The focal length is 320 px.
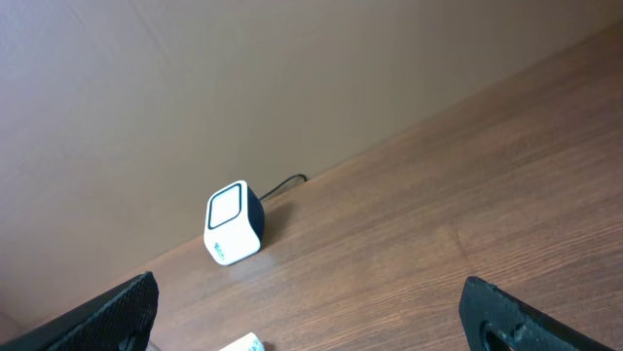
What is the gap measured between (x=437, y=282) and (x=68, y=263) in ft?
2.798

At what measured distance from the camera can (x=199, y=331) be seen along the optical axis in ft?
1.395

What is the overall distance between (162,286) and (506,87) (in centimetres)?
71.5

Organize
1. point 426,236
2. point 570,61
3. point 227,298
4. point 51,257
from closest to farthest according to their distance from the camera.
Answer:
point 426,236
point 227,298
point 570,61
point 51,257

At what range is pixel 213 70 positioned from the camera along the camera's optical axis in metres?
0.553

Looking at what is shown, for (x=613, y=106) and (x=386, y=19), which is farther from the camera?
(x=386, y=19)

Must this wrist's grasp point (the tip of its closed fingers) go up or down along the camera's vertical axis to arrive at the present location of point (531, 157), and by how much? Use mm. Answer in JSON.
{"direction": "up", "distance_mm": 54}

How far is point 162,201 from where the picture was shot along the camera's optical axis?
2.227 ft

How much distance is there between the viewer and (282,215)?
57.5 cm

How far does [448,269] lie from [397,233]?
0.085 m

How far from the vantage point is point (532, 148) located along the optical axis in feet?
1.216

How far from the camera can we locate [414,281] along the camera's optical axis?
1.014 feet

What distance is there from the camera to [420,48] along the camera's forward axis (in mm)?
534

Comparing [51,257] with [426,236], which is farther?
[51,257]

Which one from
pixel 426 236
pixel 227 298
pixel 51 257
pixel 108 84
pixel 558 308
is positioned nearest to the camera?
pixel 558 308

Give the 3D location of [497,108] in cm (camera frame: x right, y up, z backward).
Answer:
(29.3, 10.1, -48.5)

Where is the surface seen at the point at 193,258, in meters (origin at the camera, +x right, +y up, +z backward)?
(-0.231, -0.169, -0.631)

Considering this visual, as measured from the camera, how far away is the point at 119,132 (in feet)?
1.989

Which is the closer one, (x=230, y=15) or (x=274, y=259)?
(x=274, y=259)

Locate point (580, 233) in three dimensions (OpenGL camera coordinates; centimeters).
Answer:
(22.6, -4.9, -25.9)

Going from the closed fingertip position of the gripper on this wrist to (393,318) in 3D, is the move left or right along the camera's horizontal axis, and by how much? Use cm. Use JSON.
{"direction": "right", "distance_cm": 7.8}

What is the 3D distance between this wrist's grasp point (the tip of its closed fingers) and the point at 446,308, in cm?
22.4

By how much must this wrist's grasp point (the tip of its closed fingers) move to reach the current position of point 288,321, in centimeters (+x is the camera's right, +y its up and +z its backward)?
(-2.2, -13.0, -25.8)

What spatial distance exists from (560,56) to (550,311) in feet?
1.573

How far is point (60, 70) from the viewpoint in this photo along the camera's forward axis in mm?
554

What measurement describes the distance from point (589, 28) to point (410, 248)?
503 mm

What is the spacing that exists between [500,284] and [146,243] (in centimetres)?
71.7
